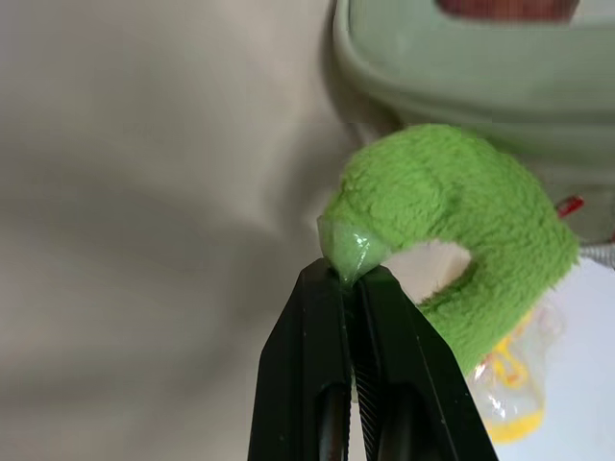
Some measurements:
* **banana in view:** N.
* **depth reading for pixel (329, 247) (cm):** 8.0
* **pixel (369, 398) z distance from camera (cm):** 6.9
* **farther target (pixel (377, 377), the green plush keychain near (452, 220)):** green plush keychain near (452, 220)
